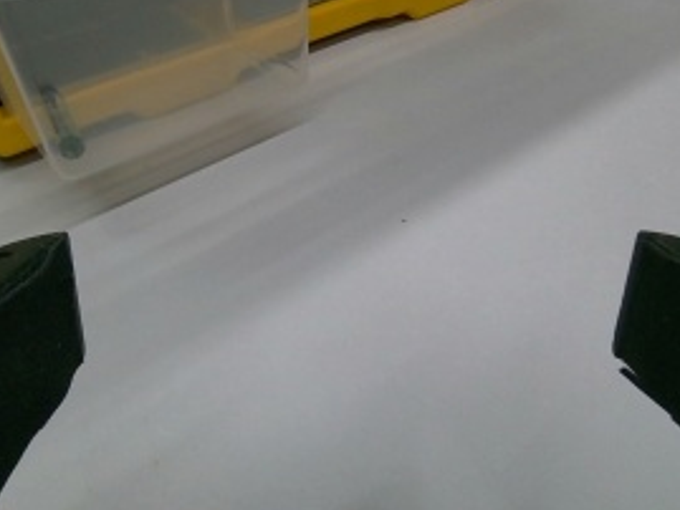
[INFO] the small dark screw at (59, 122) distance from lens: 0.179 m
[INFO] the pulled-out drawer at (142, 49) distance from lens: 0.180 m
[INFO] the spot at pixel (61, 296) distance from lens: 0.086 m
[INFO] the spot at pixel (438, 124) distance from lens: 0.263 m
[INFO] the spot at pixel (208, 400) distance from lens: 0.155 m
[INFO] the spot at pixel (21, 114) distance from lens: 0.198 m
